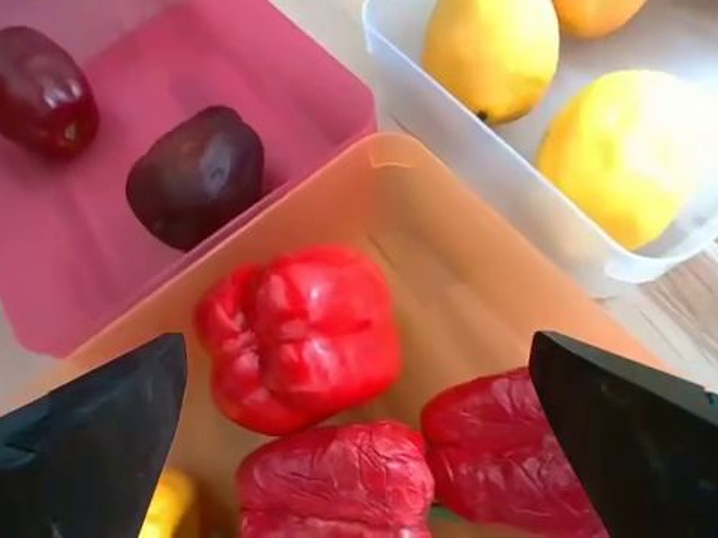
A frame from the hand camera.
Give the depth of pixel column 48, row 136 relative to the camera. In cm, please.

27.6 centimetres

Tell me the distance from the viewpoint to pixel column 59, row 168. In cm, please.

31.0 centimetres

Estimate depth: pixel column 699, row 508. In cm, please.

6.9 centimetres

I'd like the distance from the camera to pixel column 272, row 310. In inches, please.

6.5 inches

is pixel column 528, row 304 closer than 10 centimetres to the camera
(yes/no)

No

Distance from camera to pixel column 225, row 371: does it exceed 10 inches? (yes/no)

No

